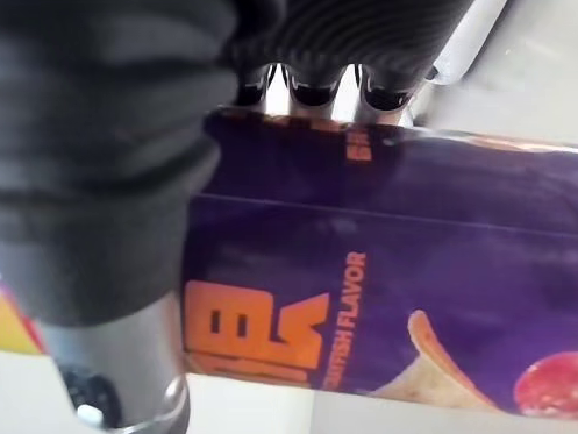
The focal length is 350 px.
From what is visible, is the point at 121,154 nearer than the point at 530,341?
Yes

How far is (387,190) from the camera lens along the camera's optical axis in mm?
78

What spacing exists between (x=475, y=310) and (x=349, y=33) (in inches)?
2.42

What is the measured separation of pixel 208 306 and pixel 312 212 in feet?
0.104

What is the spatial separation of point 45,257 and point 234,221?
3.6cm

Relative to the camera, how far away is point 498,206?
0.259 ft

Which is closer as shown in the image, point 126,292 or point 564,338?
point 126,292

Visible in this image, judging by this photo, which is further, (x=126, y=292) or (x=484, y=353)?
(x=484, y=353)

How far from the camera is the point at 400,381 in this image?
86 mm

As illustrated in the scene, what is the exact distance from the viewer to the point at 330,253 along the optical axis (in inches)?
2.98

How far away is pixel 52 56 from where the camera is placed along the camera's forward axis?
37 mm

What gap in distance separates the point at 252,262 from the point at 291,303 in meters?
0.013

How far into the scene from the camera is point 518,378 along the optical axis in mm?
84

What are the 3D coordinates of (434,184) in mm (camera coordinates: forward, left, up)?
(80, -31, 7)

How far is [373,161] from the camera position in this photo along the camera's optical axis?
82 mm

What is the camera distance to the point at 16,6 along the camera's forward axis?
0.112ft

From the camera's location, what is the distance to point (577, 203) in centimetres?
8.1

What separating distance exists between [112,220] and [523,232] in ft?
0.259

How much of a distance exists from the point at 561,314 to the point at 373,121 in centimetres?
7.4

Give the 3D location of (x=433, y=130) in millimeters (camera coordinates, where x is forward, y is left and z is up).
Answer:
(93, -36, 21)

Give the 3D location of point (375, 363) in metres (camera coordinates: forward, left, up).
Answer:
(0.083, -0.020, -0.035)
